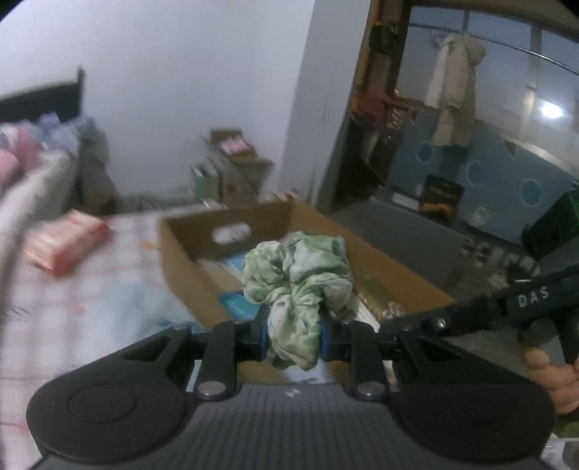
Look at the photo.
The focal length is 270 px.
From the camera's point of view, is the spot at pixel [343, 18] more than 2.8 m away?
Answer:
no
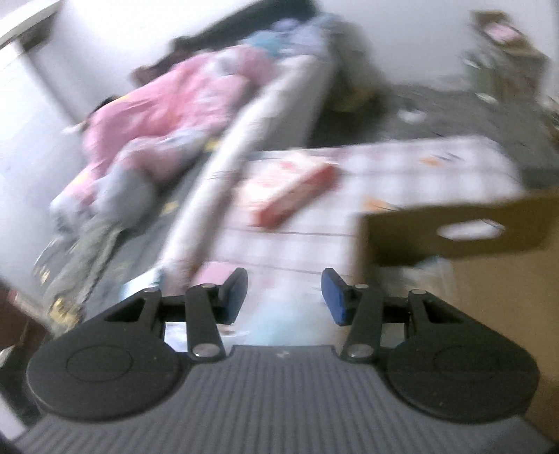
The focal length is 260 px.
From the camera's point of view, is the spot at pixel [211, 206] more than 1 m away?
Answer:
no
